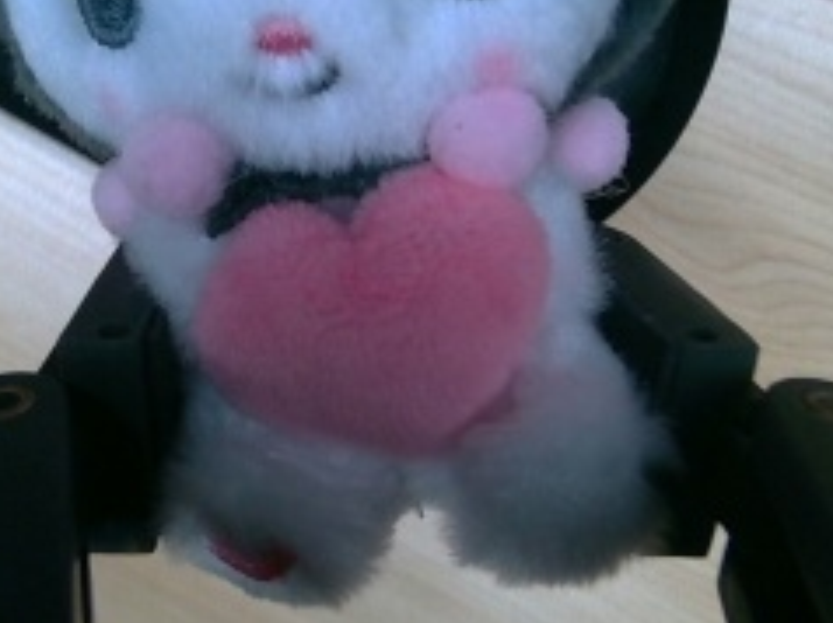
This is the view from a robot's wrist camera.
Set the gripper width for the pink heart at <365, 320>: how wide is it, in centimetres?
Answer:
Approx. 2.7 centimetres.
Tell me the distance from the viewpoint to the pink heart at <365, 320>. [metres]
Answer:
Approx. 0.062 metres.
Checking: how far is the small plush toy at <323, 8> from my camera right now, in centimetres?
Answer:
Approx. 5.7 centimetres.
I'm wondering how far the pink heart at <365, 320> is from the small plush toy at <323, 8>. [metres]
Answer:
Approx. 0.025 metres.
